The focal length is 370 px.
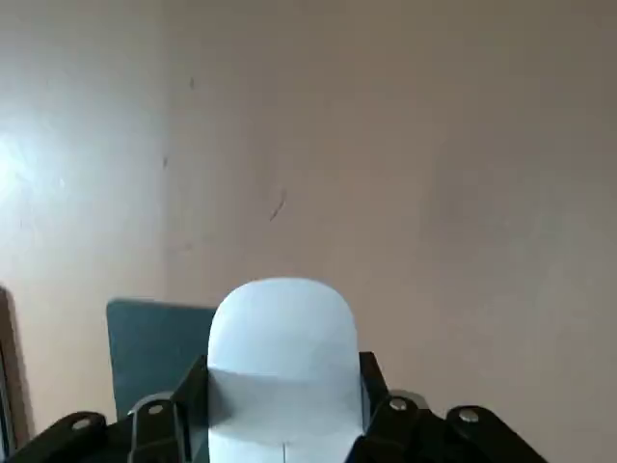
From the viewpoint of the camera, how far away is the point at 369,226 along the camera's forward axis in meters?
0.26

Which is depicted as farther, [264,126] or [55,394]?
[55,394]

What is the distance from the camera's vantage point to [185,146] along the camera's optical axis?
25.6cm

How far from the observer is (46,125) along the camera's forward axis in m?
0.26

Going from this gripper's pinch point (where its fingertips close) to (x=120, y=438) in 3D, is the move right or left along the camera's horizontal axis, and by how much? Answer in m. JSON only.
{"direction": "left", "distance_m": 0.040}

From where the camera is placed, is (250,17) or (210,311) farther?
(210,311)

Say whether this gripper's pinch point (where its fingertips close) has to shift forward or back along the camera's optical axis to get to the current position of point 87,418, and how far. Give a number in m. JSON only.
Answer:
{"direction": "back", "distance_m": 0.054}

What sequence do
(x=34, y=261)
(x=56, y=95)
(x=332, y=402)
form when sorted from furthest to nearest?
(x=34, y=261), (x=56, y=95), (x=332, y=402)

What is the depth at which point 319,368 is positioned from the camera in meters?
0.14

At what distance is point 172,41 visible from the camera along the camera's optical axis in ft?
0.78

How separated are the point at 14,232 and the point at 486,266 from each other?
1.156ft

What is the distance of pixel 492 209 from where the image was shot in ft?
0.80

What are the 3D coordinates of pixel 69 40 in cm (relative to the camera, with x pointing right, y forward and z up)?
(-15.9, 24.6, 12.8)

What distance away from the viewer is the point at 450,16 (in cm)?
21.8

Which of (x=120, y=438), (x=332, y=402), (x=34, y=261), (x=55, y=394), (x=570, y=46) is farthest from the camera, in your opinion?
(x=55, y=394)

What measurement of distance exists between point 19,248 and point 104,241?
73 mm

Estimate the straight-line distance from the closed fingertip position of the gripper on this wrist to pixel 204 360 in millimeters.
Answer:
35

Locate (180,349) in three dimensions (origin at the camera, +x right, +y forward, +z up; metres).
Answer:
(-0.103, 0.297, -0.093)

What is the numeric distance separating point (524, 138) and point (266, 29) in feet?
0.57

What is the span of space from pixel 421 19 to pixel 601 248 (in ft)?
0.61

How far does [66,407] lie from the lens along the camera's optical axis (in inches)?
12.89

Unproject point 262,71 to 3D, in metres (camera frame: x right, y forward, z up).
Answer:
(-0.030, 0.238, 0.103)

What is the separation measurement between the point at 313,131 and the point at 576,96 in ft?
0.52

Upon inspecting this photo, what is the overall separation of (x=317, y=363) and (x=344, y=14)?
0.658 ft

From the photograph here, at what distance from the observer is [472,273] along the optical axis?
25.6cm

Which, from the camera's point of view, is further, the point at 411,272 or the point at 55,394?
the point at 55,394

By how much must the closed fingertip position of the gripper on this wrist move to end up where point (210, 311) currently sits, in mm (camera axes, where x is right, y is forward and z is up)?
(-67, 130, -5)
